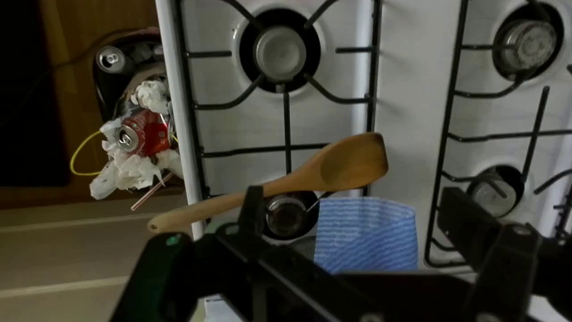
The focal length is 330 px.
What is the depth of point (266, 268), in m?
0.09
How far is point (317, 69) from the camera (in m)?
0.42
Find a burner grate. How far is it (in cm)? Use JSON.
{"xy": [535, 133], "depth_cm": 48.5}
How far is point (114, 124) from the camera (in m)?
0.63
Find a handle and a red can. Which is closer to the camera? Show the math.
Handle: pixel (189, 213), depth: about 39.6 cm
Red can: pixel (144, 135), depth: about 64.8 cm
Depths: 39.6 < 64.8
Answer: handle
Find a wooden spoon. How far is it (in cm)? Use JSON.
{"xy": [348, 164], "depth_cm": 41.5}
